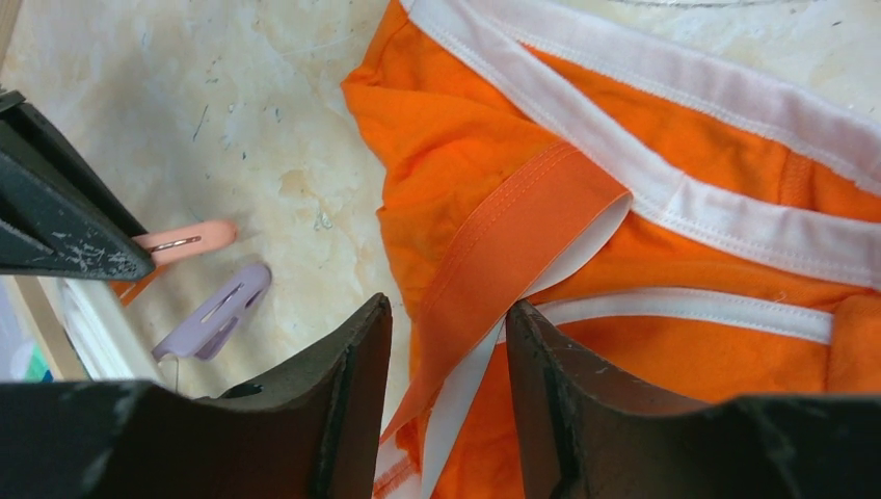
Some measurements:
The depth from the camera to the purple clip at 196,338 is 0.21 meters.
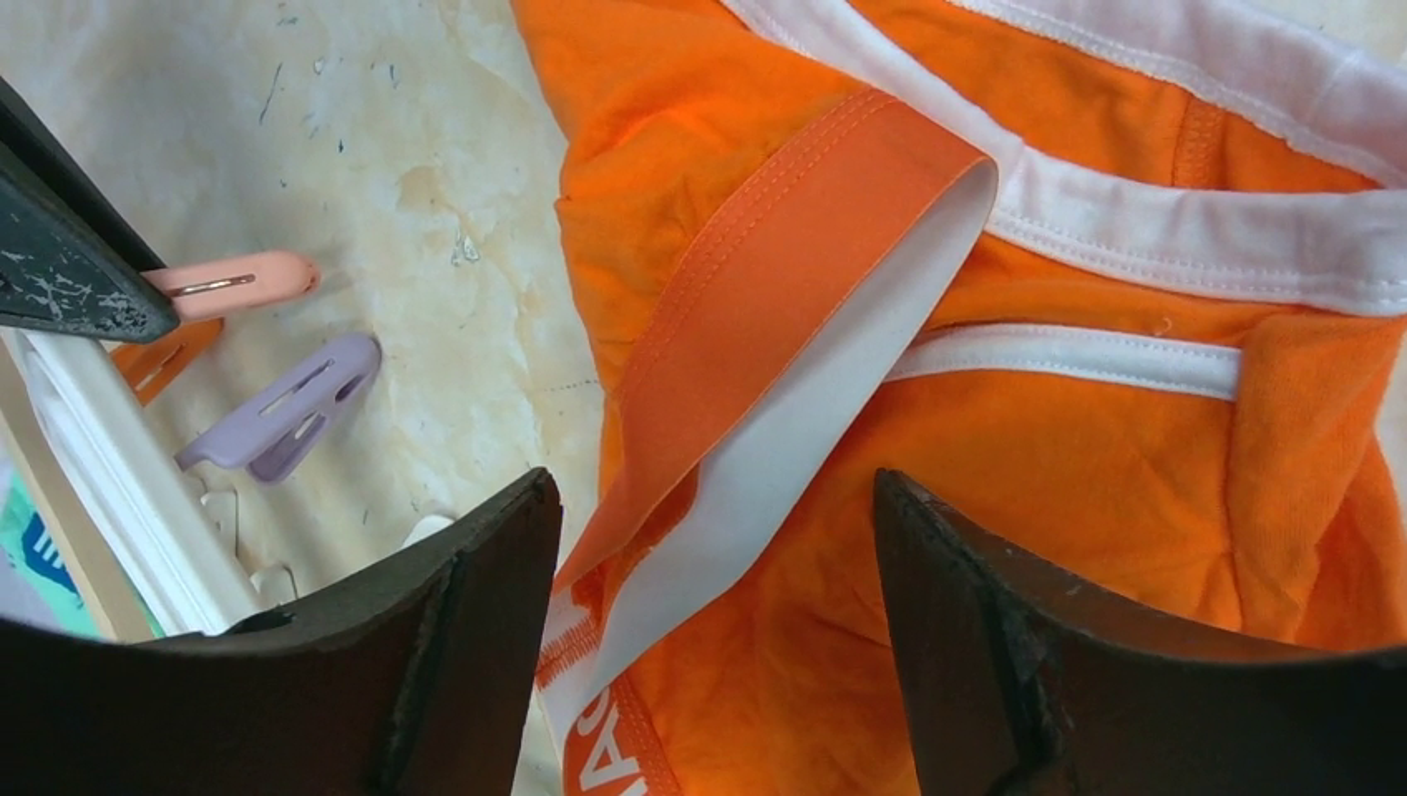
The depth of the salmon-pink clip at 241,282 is 0.21 meters.
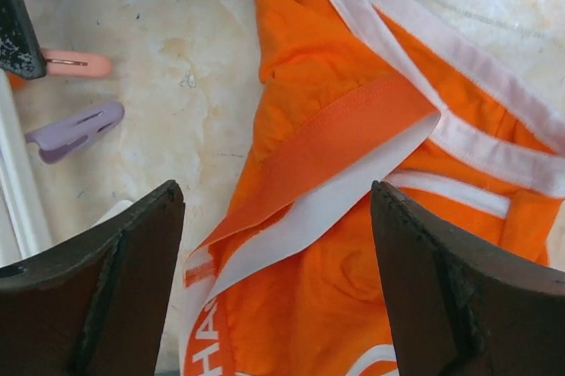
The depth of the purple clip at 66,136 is 0.26 meters.
